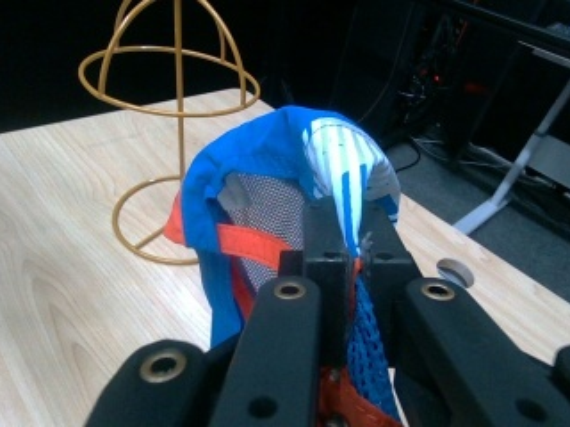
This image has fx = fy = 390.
Q: distance from pixel (337, 374) to pixel (369, 100) in mm?
A: approx. 1604 mm
Q: Between the cap at (282, 191) and pixel (501, 98), which is further from where the shot was taken?
A: pixel (501, 98)
Q: Which is more close to camera, pixel (369, 100) or pixel (369, 335)?
A: pixel (369, 335)
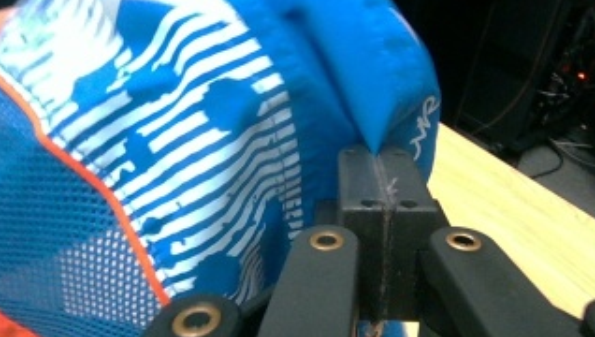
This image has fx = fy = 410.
Q: distance from pixel (431, 334) to the striped white panel at (167, 139) in mm?
A: approx. 80 mm
Q: Between pixel (298, 117) and pixel (431, 334), which is further from where the shot was taken?
A: pixel (298, 117)
Q: Which is more close to camera, the striped white panel at (167, 139) or pixel (408, 246)?
A: pixel (408, 246)
